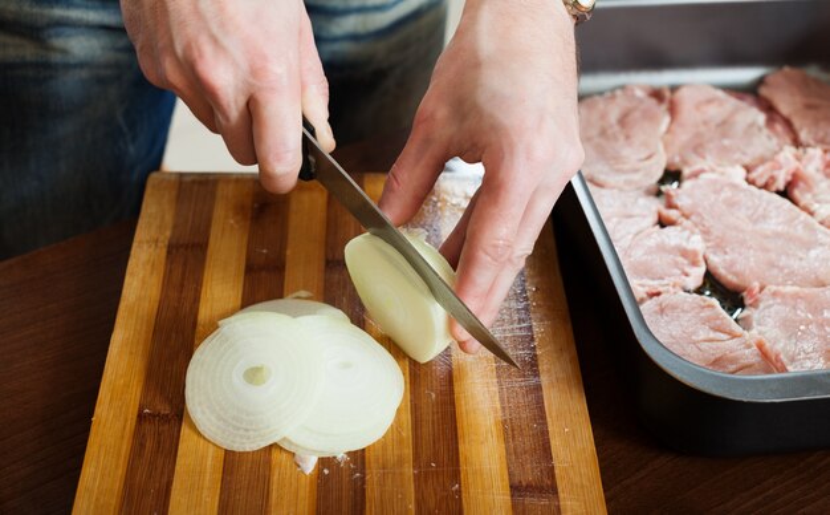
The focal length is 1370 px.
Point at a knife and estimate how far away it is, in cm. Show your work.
Pixel: (387, 235)
Endpoints: (302, 121), (515, 365)
Span in the image = sqrt((515 - 302)^2 + (365 - 121)^2) = 324 px
True span ≈ 16.5 cm
Distance from the camera = focal length * true span / span in the image = 1370 * 16.5 / 324 = 69.8 cm
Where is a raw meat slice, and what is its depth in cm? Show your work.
Pixel: (704, 333)
Endpoints: (646, 303), (774, 370)
Span in the image = sqrt((774 - 646)^2 + (370 - 303)^2) = 144 px
True span ≈ 7.9 cm
Distance from the camera = focal length * true span / span in the image = 1370 * 7.9 / 144 = 75.2 cm
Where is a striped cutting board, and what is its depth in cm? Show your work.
Pixel: (436, 416)
Endpoints: (114, 328), (588, 428)
Span in the image = sqrt((588 - 114)^2 + (428 - 328)^2) = 484 px
True span ≈ 25.1 cm
Distance from the camera = focal length * true span / span in the image = 1370 * 25.1 / 484 = 71.0 cm
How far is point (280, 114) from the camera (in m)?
0.67
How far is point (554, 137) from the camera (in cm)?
67.8
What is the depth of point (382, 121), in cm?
94.0
